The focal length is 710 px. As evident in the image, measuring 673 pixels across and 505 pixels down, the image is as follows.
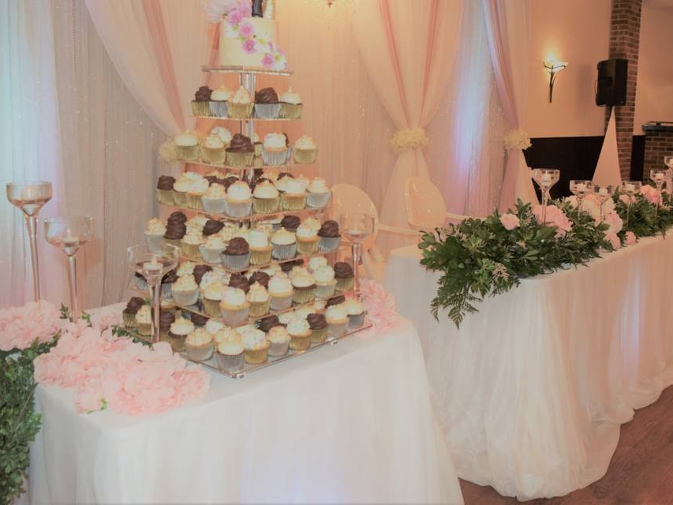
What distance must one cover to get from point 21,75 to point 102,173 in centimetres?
68

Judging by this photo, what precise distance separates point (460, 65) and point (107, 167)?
375cm

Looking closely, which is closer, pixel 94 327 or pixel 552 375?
pixel 94 327

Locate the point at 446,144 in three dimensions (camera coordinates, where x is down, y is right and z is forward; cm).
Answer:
(-101, 103, 664)

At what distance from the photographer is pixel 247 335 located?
6.00 ft

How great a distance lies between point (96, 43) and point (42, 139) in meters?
0.65

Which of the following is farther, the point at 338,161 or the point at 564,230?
the point at 338,161

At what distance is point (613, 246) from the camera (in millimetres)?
3453

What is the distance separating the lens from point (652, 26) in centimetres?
1109

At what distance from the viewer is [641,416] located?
11.8ft

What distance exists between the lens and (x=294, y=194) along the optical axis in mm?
2018

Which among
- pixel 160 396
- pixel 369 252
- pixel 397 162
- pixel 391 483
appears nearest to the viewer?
pixel 160 396

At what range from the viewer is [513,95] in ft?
23.8

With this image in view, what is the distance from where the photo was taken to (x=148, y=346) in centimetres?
190

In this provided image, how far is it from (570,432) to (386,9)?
3725 millimetres

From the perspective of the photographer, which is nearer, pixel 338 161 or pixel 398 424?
pixel 398 424

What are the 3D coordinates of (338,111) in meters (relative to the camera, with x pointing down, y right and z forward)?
(-1.08, 0.01, 5.45)

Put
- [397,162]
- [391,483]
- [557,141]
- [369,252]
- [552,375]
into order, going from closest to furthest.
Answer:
[391,483]
[552,375]
[369,252]
[397,162]
[557,141]

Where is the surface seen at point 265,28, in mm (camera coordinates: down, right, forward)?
(-636, -201, 2022)

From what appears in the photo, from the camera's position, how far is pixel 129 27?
3929 mm

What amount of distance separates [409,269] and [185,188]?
156cm

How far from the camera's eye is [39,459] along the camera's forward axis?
179cm

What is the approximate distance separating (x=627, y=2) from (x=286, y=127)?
6.68 meters
